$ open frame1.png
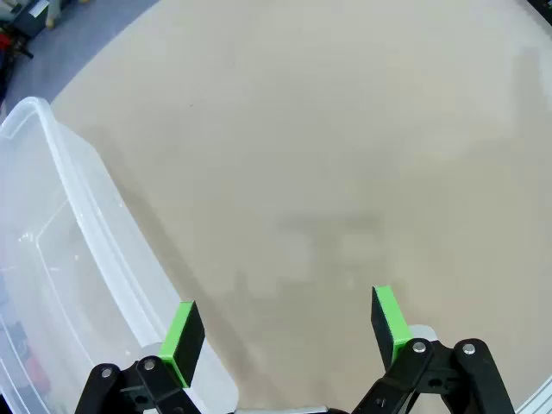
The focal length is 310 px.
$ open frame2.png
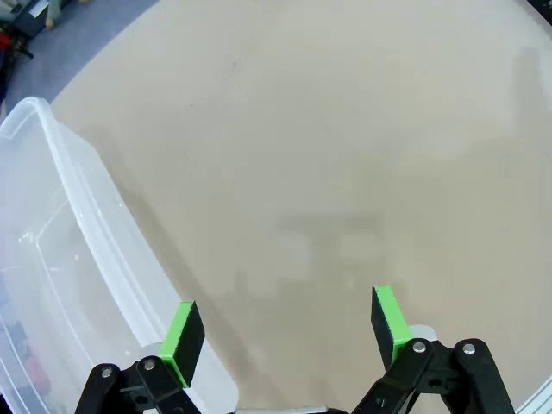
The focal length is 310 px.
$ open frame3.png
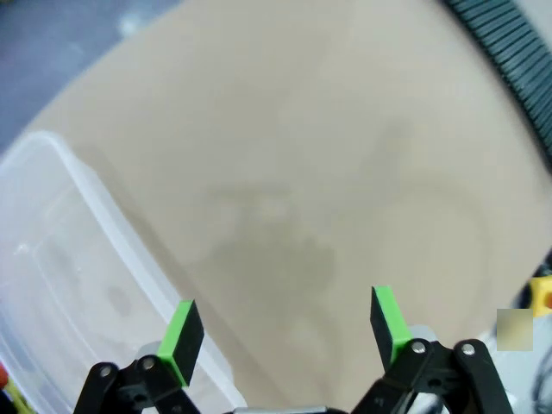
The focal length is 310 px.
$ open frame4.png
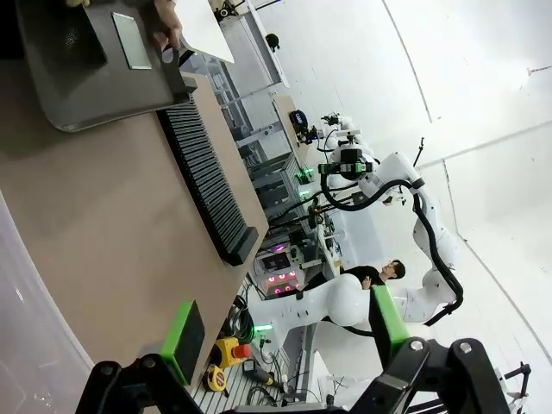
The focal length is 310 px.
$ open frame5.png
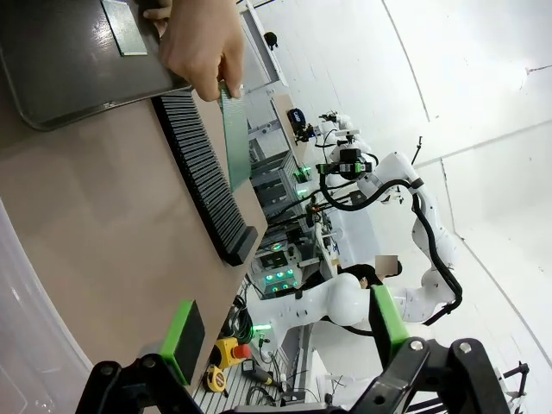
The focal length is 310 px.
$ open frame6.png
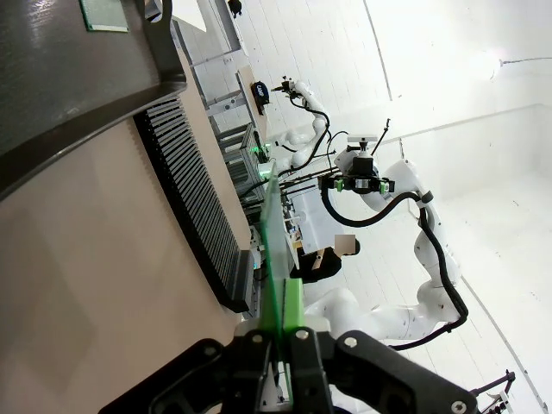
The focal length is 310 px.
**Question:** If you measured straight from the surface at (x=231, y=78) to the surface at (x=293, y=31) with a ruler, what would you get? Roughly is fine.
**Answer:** 1029 mm.

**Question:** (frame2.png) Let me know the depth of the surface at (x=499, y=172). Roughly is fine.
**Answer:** 225 mm.

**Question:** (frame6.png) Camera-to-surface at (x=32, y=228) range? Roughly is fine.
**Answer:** 194 mm.

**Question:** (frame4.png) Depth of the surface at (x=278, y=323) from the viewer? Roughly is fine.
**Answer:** 979 mm.

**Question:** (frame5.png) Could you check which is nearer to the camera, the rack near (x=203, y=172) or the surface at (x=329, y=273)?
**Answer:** The rack near (x=203, y=172).

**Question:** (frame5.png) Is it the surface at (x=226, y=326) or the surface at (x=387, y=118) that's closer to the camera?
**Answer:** The surface at (x=226, y=326).

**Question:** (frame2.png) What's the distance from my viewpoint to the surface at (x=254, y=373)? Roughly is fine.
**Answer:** 241 mm.

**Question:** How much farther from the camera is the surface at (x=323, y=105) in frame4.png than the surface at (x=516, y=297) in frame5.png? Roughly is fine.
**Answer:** 1449 mm.

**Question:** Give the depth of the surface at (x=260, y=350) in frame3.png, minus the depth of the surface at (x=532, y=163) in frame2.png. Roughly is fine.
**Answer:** 104 mm.

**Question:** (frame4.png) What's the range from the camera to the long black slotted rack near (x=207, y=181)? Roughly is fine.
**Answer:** 741 mm.

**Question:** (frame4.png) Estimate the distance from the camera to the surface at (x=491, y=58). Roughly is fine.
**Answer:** 3356 mm.

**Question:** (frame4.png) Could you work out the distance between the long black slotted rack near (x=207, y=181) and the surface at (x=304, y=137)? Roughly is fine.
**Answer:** 2277 mm.

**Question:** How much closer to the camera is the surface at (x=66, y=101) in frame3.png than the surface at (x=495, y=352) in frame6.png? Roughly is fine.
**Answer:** 1963 mm.

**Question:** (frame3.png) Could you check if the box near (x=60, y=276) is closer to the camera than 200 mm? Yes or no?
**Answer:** No.

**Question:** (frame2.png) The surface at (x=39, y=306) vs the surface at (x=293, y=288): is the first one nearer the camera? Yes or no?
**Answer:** No.

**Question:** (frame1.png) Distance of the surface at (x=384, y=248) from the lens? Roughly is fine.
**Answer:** 236 mm.

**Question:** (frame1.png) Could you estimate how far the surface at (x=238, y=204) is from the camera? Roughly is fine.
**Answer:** 260 mm.

